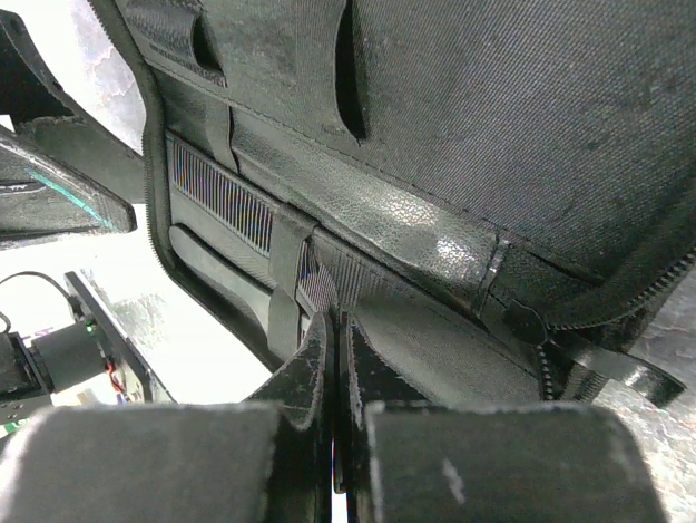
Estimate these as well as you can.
Which has the larger depth value, pixel (188, 349) or pixel (91, 49)? Answer: pixel (188, 349)
Would pixel (510, 205) be farther from the viewpoint than the black comb near (221, 195)? Answer yes or no. Answer: no
Locate the case and estimate the distance from the camera (cm). Answer: (527, 118), 7.7 cm
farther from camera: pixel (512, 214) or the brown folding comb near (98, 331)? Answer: not in view
Straight-line distance, pixel (156, 48) to pixel (597, 284)? Answer: roughly 17.5 cm
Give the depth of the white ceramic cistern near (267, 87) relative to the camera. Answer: can't see any white ceramic cistern
